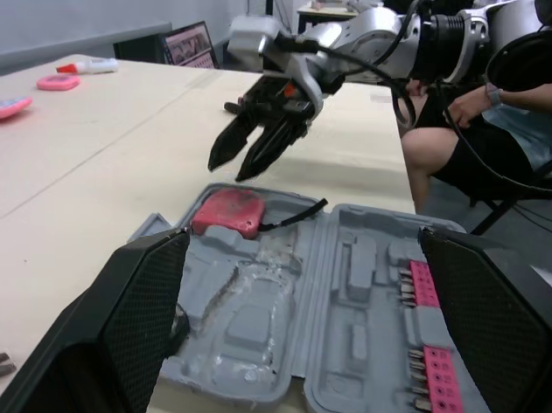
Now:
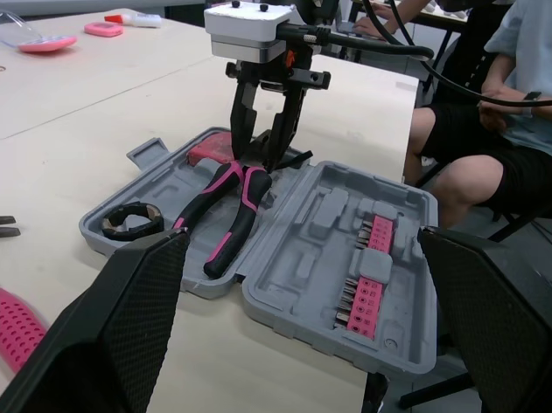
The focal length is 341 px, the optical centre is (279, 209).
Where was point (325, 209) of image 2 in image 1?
[358, 264]
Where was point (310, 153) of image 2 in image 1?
[324, 201]
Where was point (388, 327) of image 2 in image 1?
[470, 402]
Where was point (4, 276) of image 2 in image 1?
out of view
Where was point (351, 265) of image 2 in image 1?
[408, 332]
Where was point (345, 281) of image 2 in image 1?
[409, 353]
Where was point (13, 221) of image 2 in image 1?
[7, 357]
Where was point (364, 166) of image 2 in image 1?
[373, 198]
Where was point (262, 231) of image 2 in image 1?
[302, 310]
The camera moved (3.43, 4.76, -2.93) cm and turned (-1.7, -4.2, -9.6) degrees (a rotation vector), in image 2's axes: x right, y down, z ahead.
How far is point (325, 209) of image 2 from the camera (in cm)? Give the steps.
Same point in image 1: (358, 264)
Lens distortion: small
Corrected for the turn = (358, 264) rotated by (1.7, 4.2, 9.6) degrees = (375, 269)
Disparity in y = 269 - 209 = 60 px
Pixels from centre = 269 - 209 = 60 px
Depth = (focal length * move down - pixels from centre * move ahead) / disparity = (341 * 4.76 - 60 * (-2.93)) / 60 = (1623.16 - (-175.8)) / 60 = 1798.96 / 60 = 30.0 cm
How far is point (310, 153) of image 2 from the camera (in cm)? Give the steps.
Same point in image 1: (324, 201)
Lens distortion: small
Corrected for the turn = (324, 201) rotated by (1.7, 4.2, 9.6) degrees = (351, 201)
Disparity in y = 201 - 153 = 48 px
Pixels from centre = 201 - 209 = -8 px
Depth = (focal length * move down - pixels from centre * move ahead) / disparity = (341 * 4.76 - (-8) * (-2.93)) / 48 = (1623.16 - 23.44) / 48 = 1599.72 / 48 = 33.3 cm
